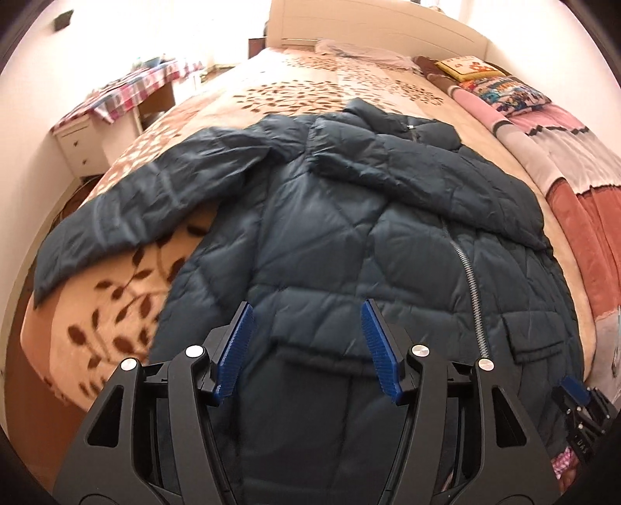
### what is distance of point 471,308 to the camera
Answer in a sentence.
Relative to the camera, point 471,308 sits at a depth of 17.3 centimetres.

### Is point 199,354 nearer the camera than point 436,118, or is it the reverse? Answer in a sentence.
Of point 436,118 and point 199,354, the one nearer the lens is point 199,354.

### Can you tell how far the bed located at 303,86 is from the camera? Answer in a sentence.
The depth of the bed located at 303,86 is 63.3 centimetres.

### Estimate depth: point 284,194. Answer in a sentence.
From the viewpoint of this photo, point 284,194 is 24.0 centimetres away.

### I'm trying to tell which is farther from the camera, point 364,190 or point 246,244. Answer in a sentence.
Of point 364,190 and point 246,244, the one sitting further away is point 364,190.

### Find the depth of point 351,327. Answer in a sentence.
Seen from the camera, point 351,327 lies at a depth of 15.5 centimetres.

